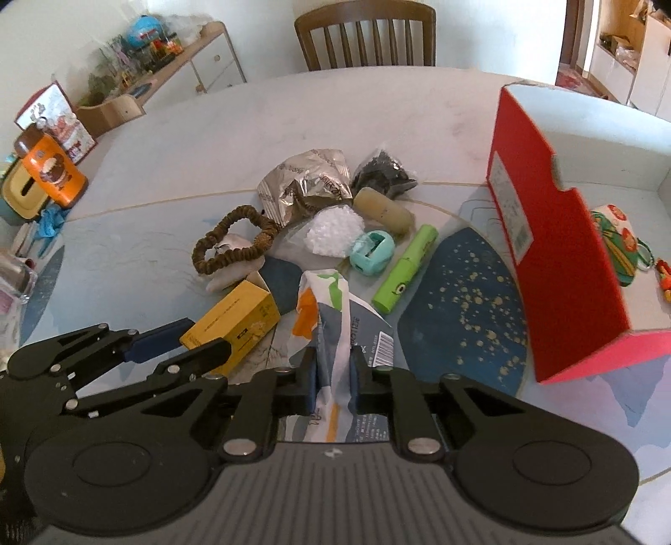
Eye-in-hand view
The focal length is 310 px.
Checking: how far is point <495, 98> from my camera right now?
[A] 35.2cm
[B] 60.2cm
A
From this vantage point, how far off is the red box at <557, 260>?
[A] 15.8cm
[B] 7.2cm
A
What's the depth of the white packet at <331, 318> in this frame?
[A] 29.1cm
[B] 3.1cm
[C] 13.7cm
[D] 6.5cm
C
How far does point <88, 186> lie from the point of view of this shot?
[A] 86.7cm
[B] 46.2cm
B
